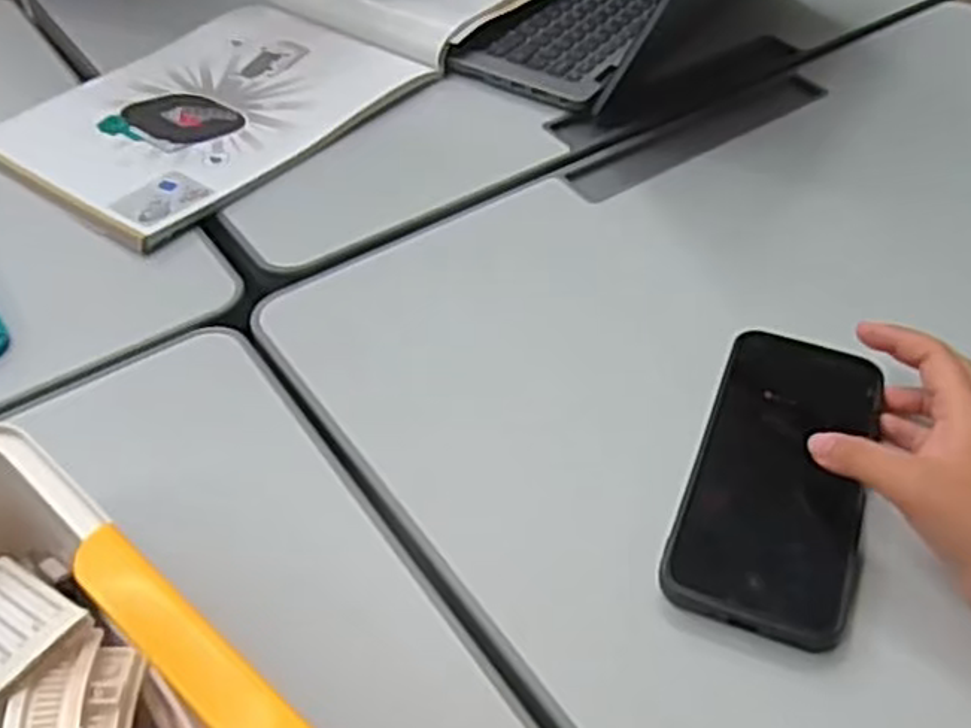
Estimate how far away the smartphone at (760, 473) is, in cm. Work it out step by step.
Edge pixels: (835, 350), (740, 629)
Real size across the line of sight ~ 14.3 cm
Apparent size = sqrt((835 - 740)**2 + (629 - 350)**2) = 295 px
Focal length ~ 950 px
Depth = focal length * real size / apparent size = 950 * 14.3 / 295 = 46.1 cm
